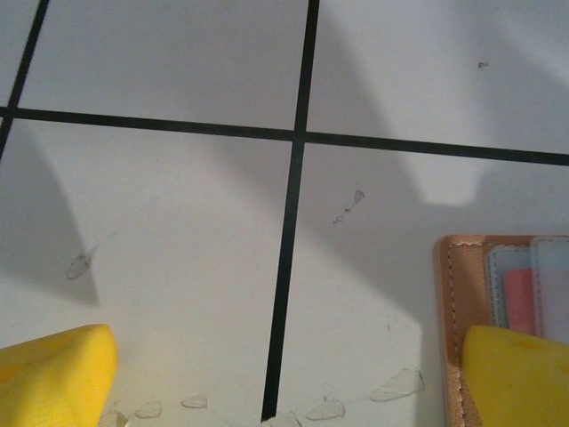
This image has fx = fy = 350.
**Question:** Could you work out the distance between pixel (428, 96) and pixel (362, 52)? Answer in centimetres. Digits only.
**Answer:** 2.7

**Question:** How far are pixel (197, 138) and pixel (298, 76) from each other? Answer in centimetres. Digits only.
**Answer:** 3.9

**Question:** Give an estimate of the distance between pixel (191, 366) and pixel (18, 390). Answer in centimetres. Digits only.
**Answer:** 4.4

